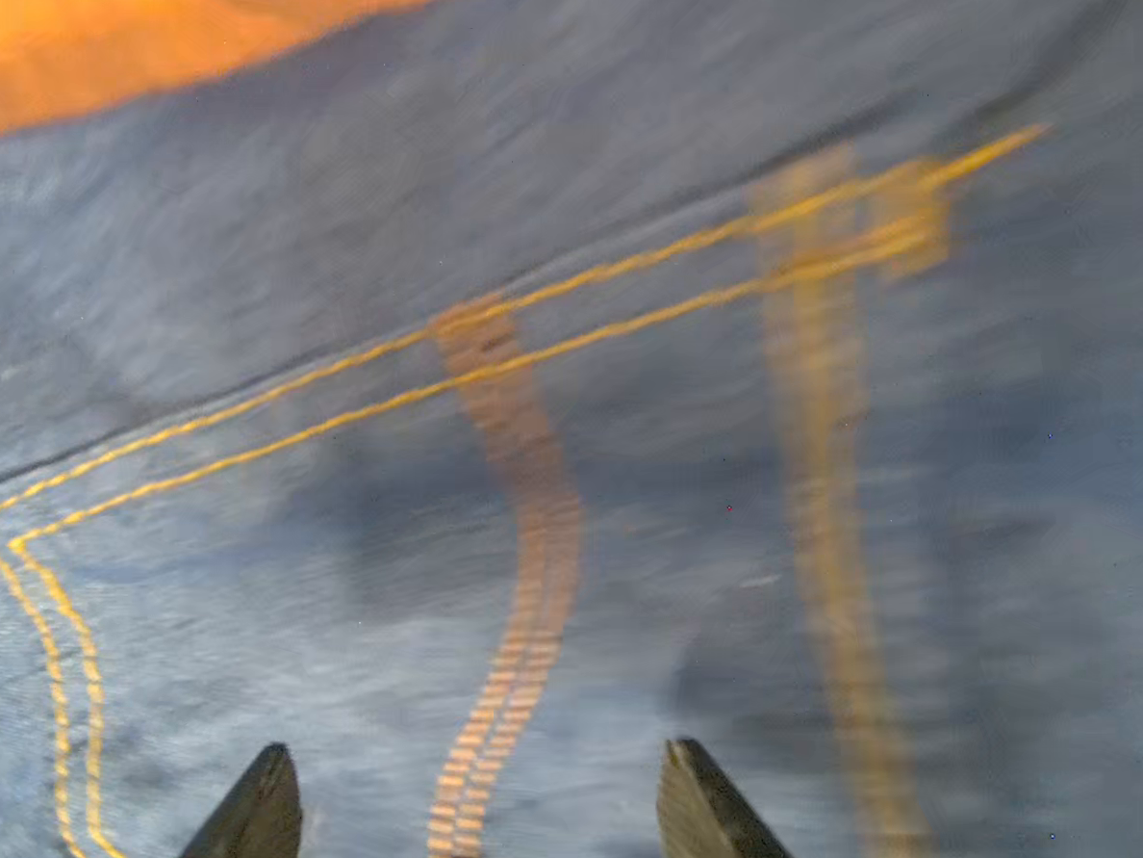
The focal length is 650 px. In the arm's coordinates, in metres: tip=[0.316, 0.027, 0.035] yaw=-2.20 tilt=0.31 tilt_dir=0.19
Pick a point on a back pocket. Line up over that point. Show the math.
Back pocket: pixel (293, 627)
Going straight down, the gripper lands at: (507, 667)
Offset right in the image ≈ -0.041 m
Offset up in the image ≈ 0.004 m
Image right, in the arm's axes = (cos(yaw), sin(yaw)) = (cos(-2.20), sin(-2.20)) = (-0.589, -0.808)
Image up, in the arm's axes = (-sin(yaw), cos(yaw)) = (0.808, -0.589)
Move = offset right × image right + offset up × image up = -0.041 × (-0.589, -0.808) + 0.004 × (0.808, -0.589) = (0.027, 0.031) m
Goal = tip + move = (0.316, 0.027) + (0.027, 0.031) = (0.343, 0.058) m
Length of the move = √(0.027² + 0.031²) = 0.041 m
Lined up before the move (within 0.02 m)? 0.041 ≥ 0.02, so no
